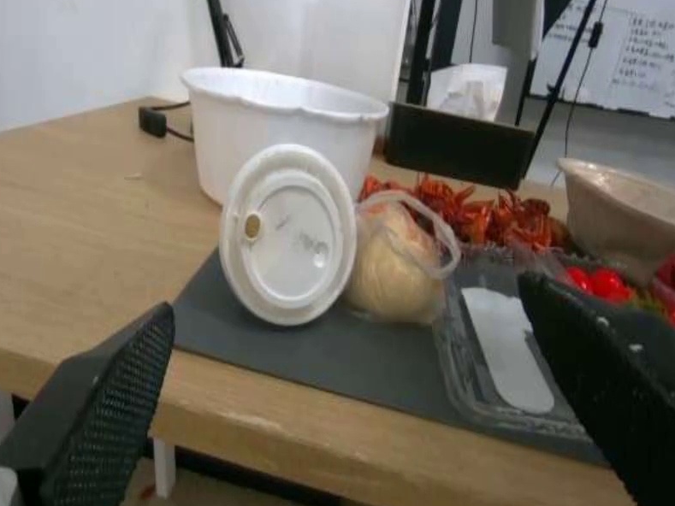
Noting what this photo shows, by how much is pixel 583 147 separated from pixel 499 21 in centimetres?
163.1

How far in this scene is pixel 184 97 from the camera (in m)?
0.815

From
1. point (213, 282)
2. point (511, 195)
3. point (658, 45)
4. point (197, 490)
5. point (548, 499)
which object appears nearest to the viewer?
point (548, 499)

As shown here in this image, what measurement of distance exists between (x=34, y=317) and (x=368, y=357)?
0.199m

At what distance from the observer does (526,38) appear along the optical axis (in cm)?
125.2

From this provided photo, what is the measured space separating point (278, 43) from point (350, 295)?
1.910ft

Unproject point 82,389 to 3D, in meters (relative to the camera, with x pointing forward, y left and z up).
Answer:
(0.077, 0.049, -0.020)

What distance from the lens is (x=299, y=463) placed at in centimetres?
20.1

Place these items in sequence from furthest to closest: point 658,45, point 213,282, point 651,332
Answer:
1. point 658,45
2. point 213,282
3. point 651,332

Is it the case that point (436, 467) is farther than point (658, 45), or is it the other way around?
point (658, 45)

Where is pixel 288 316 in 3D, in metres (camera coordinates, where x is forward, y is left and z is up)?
(0.259, 0.030, -0.030)

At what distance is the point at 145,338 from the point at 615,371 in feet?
0.335

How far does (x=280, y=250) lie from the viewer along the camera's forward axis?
0.816ft

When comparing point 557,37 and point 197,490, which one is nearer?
point 197,490

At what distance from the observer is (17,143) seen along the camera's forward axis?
0.463 m

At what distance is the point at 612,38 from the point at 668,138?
74.5cm

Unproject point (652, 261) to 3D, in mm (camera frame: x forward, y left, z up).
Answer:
(413, -298, -7)

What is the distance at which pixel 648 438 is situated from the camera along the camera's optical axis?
8.0 cm

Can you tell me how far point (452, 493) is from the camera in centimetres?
19.6

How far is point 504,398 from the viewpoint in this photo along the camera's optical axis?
0.812 ft

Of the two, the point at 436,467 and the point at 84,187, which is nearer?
the point at 436,467

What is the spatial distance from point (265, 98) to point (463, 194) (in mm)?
259

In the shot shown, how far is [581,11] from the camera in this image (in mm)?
2327
